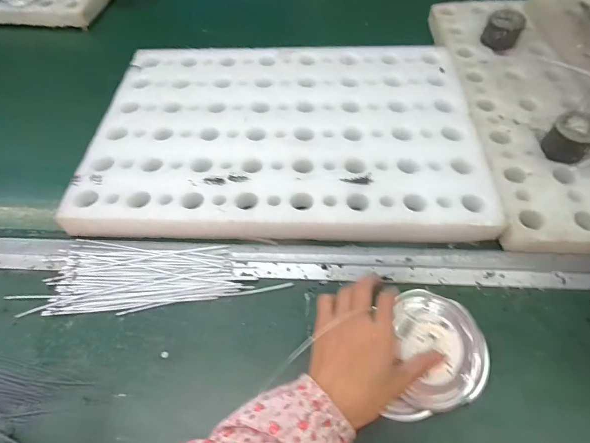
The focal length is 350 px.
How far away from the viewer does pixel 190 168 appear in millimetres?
475

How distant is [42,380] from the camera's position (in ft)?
1.190

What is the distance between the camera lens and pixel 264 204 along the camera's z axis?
1.441 feet

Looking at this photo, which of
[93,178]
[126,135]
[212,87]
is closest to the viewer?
[93,178]

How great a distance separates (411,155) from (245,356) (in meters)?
0.328

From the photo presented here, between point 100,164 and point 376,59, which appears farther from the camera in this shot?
point 376,59

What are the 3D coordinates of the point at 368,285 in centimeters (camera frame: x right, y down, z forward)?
(7.0, 6.2, 34.1)

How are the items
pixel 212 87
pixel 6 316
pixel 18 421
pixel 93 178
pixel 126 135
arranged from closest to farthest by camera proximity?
1. pixel 18 421
2. pixel 6 316
3. pixel 93 178
4. pixel 126 135
5. pixel 212 87

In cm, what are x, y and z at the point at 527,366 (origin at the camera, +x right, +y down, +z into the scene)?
(24.0, 14.9, 36.5)

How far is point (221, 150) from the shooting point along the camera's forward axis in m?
0.493

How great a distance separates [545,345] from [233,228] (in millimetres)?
365

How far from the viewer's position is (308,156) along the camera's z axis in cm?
48.2

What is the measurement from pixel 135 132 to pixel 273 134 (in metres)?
0.207

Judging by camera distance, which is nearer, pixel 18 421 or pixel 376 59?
pixel 18 421

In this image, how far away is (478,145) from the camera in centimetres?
48.5

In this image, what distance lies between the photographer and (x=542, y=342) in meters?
0.375

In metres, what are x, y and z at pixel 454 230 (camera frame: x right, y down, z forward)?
(0.189, 0.010, 0.418)

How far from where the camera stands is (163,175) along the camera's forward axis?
0.470 m

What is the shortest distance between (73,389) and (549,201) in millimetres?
580

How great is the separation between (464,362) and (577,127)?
34.3 cm

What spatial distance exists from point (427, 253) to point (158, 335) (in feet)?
1.068

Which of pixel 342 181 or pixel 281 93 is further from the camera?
pixel 281 93

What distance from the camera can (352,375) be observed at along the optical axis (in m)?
0.293
